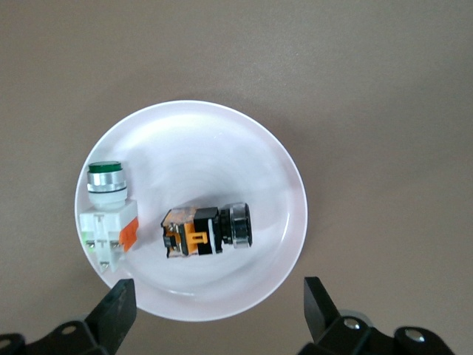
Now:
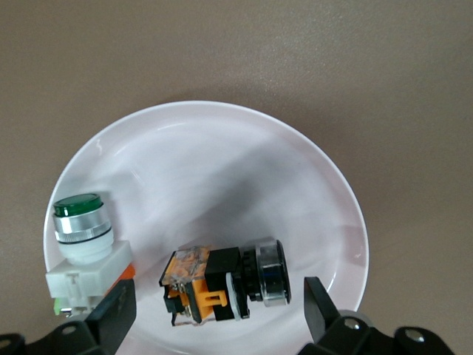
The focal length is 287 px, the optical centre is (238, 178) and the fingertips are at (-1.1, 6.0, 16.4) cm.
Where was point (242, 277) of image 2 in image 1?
[219, 223]
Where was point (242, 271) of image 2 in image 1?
[219, 220]
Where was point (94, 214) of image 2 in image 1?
[116, 174]
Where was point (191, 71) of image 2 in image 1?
[194, 80]
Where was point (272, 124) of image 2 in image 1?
[246, 121]
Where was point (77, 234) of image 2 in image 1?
[104, 186]
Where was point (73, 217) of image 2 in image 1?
[102, 174]
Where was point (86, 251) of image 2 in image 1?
[108, 200]
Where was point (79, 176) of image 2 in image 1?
[106, 148]
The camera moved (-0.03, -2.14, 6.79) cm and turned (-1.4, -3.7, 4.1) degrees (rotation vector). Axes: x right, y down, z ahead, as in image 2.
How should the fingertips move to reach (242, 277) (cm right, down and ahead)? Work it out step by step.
Match in image 1: (219, 223)
Lens distortion: small
Corrected for the turn = (219, 223) rotated by (1.4, 3.7, -4.1) degrees = (241, 216)
Shift in y = 216 - 277 = -61 px
Pixels from centre = 216 - 178 = 38 px
Depth = (focal length * move down - pixels from centre * move ahead) / shift = (287 * (-2.14) - 38 * 6.79) / (-61) = (-614.18 - 258.02) / (-61) = -872.2 / (-61) = 14.3 cm
Right of the camera = (x - centre x) * depth / focal length = (242 - 238) * 14.3 / 287 = 0.2 cm
Down from the camera = (y - centre y) * depth / focal length = (277 - 178) * 14.3 / 287 = 4.9 cm
From the fingertips = (right, down, depth) - fingertips = (0.2, 4.9, 14.3) - (-1.1, 6.0, 16.4) = (1.3, -1.1, -2.1) cm
Between the fingers? maybe
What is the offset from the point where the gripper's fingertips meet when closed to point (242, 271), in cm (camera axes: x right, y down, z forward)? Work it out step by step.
Match in image 1: (219, 220)
Lens distortion: small
Corrected for the turn = (219, 220) rotated by (1.4, 3.7, -4.1) degrees = (240, 213)
Shift in y = 213 - 271 = -58 px
Pixels from centre = 213 - 178 = 35 px
Depth = (focal length * move down - pixels from centre * move ahead) / shift = (287 * (-2.14) - 35 * 6.79) / (-58) = (-614.18 - 237.65) / (-58) = -851.83 / (-58) = 14.7 cm
Right of the camera = (x - centre x) * depth / focal length = (242 - 238) * 14.7 / 287 = 0.2 cm
Down from the camera = (y - centre y) * depth / focal length = (271 - 178) * 14.7 / 287 = 4.8 cm
From the fingertips = (right, down, depth) - fingertips = (0.2, 4.8, 14.7) - (-1.1, 6.0, 16.4) = (1.3, -1.2, -1.7) cm
Between the fingers? maybe
